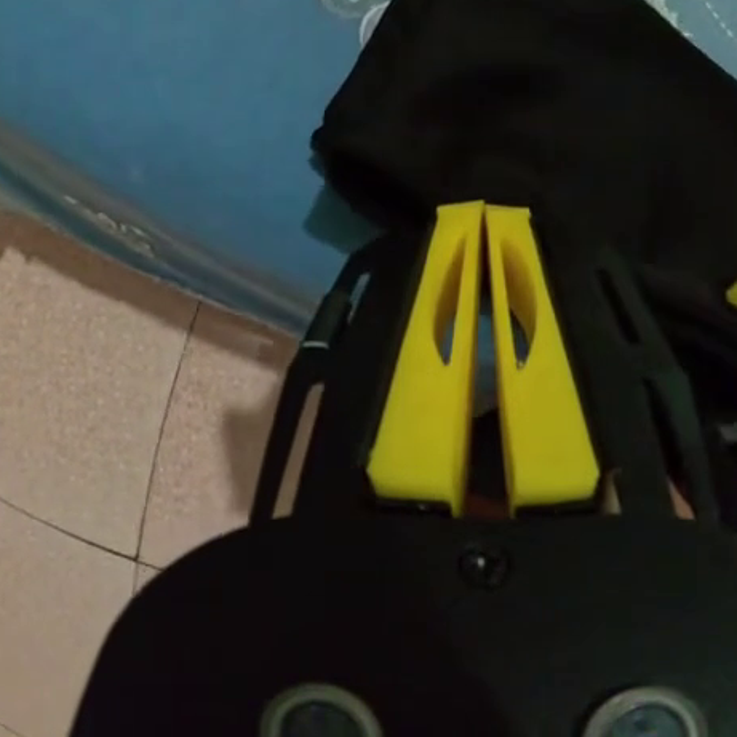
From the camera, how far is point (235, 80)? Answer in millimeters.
220 mm
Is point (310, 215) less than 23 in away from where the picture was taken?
Yes
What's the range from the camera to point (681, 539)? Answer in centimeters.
5.0 cm
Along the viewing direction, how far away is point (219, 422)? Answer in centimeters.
81.2 cm
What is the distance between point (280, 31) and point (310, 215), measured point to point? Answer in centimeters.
12.0 cm
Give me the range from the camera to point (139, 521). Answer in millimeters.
780 mm
